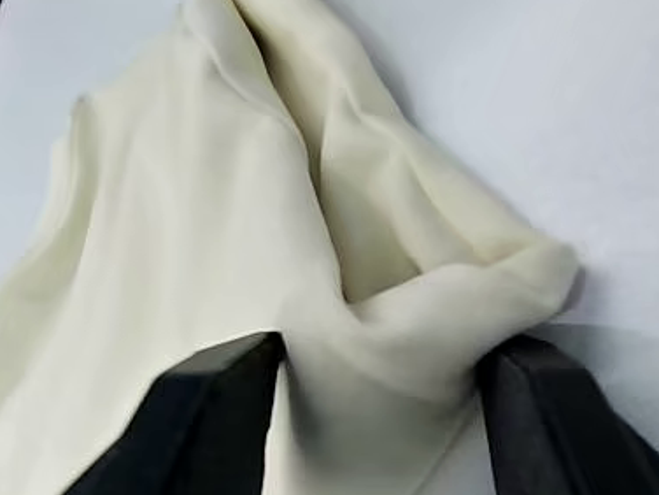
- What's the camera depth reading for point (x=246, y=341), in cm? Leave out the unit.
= 8.4
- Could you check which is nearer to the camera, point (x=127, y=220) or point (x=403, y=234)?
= point (x=403, y=234)
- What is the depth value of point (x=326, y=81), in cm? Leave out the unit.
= 14.2
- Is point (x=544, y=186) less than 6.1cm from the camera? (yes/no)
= No
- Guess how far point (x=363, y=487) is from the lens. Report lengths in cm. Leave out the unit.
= 9.3
